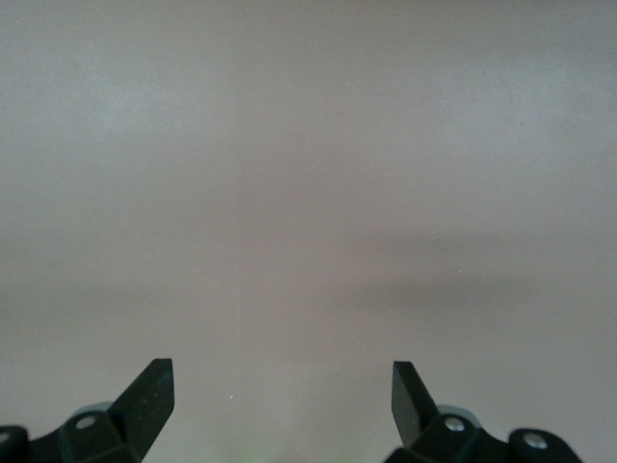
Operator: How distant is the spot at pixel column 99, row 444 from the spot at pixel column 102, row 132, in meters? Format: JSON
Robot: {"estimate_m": 0.52}
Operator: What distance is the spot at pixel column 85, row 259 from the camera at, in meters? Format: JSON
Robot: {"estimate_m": 0.56}
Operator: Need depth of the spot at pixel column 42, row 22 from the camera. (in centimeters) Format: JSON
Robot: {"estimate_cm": 49}
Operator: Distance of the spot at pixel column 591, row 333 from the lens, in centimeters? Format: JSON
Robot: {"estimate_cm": 63}
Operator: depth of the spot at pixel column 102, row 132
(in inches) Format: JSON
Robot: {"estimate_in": 21}
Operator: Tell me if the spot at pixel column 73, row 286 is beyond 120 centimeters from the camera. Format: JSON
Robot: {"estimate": false}
